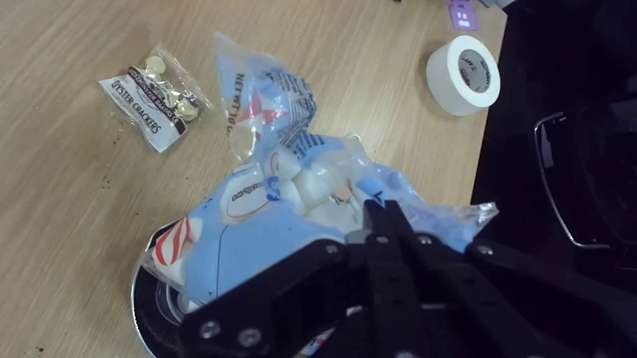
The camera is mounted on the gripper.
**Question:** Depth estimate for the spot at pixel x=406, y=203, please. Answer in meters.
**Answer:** 0.166 m.

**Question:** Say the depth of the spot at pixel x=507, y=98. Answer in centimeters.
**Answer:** 187.6 cm.

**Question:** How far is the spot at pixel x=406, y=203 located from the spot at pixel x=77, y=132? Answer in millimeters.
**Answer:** 369 mm.

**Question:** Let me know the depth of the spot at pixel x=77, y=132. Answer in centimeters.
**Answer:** 38.3 cm.

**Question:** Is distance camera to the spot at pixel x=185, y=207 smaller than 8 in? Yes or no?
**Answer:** No.

